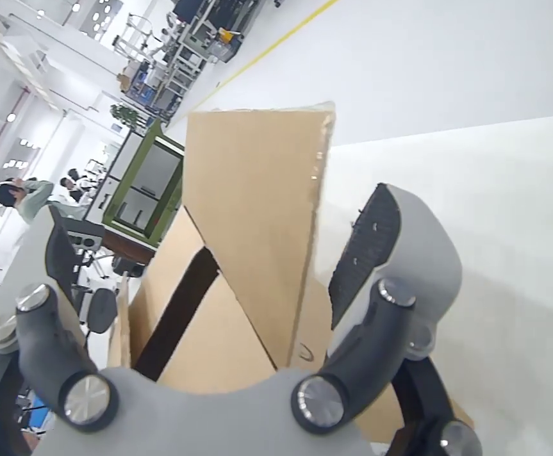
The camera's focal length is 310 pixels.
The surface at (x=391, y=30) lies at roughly 1.71m from the camera.
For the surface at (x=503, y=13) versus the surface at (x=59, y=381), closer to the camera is the surface at (x=59, y=381).
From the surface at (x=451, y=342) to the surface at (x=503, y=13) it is 1.48m.
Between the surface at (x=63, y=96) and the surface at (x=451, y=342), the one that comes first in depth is the surface at (x=451, y=342).
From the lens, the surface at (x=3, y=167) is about 5.34m away.
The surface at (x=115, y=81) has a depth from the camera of 5.47m.
